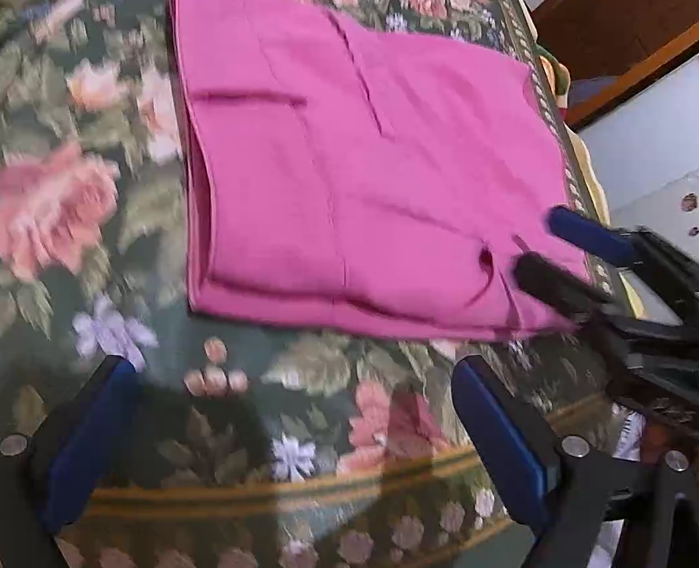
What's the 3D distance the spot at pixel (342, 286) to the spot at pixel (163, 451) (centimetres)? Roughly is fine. 8 cm
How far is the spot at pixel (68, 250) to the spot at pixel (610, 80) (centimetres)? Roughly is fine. 202 cm
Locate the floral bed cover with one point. (26, 219)
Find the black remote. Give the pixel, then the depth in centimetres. not found
